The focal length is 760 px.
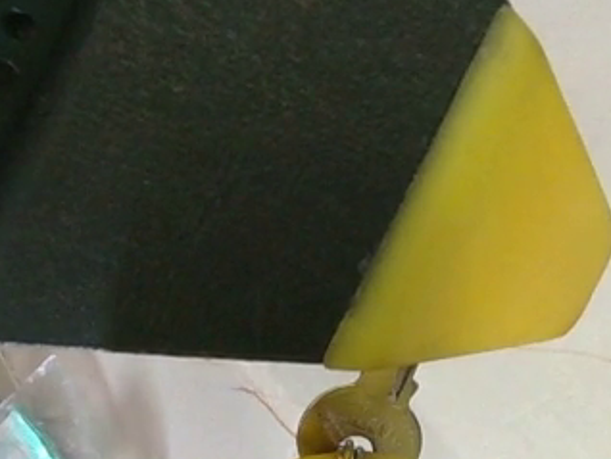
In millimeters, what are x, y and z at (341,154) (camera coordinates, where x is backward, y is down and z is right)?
(-66, -7, 3)

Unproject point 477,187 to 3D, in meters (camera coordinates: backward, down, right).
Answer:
(-0.069, -0.004, 0.016)

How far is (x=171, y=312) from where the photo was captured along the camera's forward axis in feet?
0.217

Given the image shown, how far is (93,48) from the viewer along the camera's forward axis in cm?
5.9

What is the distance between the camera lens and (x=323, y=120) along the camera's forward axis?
2.54 inches

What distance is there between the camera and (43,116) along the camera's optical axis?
60mm

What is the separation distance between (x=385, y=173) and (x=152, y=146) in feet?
0.066

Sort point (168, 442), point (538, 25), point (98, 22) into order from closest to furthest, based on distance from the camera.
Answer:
point (98, 22) < point (538, 25) < point (168, 442)

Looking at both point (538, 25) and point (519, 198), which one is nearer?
point (519, 198)

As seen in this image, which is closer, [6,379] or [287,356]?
[287,356]

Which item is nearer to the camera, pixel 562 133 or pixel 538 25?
pixel 562 133

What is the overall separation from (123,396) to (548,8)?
168 millimetres

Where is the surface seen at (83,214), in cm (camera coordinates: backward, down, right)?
(-6.2, -0.1, -1.8)

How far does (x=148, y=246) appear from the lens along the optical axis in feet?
0.211

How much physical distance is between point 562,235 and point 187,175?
0.140 feet

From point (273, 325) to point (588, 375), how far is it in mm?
133

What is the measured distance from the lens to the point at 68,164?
0.200 ft

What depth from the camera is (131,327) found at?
0.066 m

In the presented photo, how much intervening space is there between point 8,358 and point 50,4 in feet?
0.721

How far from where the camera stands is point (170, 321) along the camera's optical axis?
6.6 cm

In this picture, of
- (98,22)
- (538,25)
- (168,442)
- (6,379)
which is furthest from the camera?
(6,379)

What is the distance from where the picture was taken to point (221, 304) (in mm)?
67

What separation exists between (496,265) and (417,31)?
0.085ft
